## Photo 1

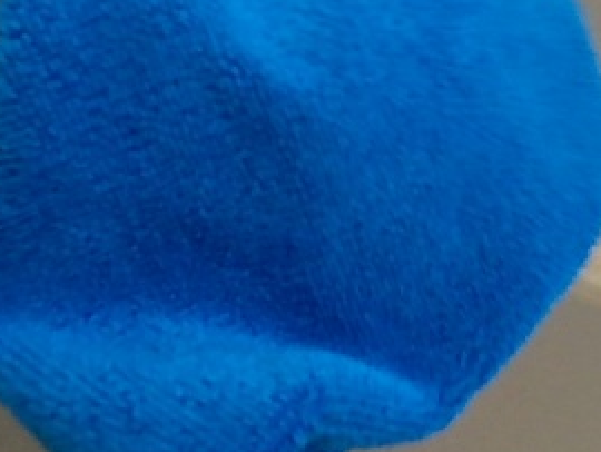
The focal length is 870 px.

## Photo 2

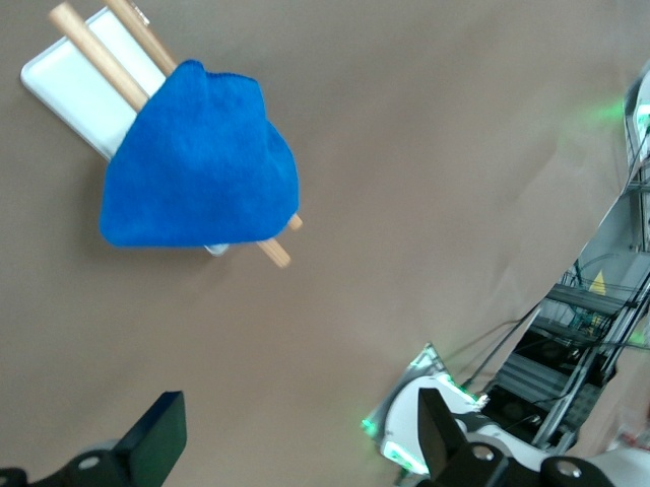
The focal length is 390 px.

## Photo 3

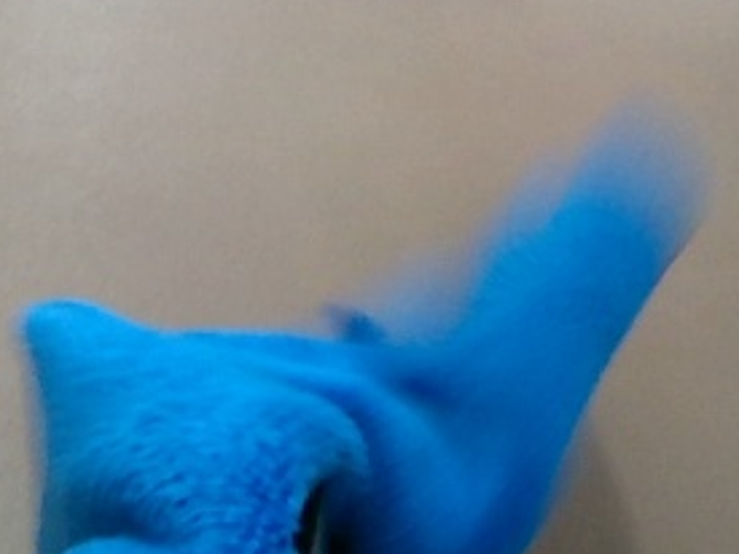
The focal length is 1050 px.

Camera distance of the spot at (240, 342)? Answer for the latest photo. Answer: Depth: 19.3 cm.
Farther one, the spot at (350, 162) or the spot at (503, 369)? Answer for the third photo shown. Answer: The spot at (350, 162) sits farther back.
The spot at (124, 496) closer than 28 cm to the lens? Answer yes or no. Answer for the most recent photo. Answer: Yes.
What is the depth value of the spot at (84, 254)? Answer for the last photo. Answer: 30.8 cm from the camera.
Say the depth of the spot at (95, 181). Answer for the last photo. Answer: 33.1 cm.
